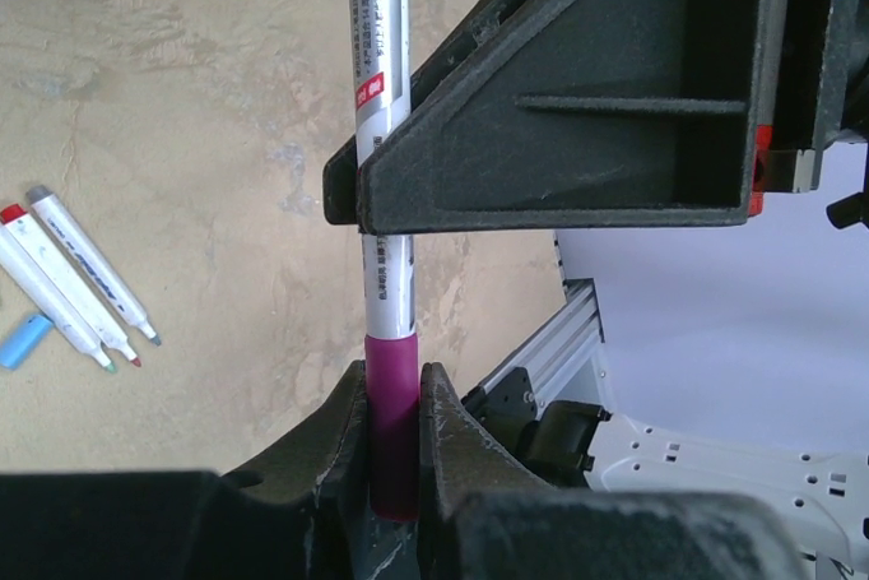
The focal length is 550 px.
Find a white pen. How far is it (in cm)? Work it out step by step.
Pixel: (22, 226)
Edge pixels: (6, 208), (141, 365)
Size in the image = √((141 − 6)² + (365 − 208)²) = 207 px
Actual size ≈ 11.1 cm
Distance from the camera = focal length × actual size / size in the image = 550 × 11.1 / 207 = 29.5 cm
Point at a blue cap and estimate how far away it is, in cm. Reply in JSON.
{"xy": [37, 326], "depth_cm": 29.3}
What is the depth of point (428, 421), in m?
0.100
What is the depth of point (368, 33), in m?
0.095
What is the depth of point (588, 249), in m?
0.754
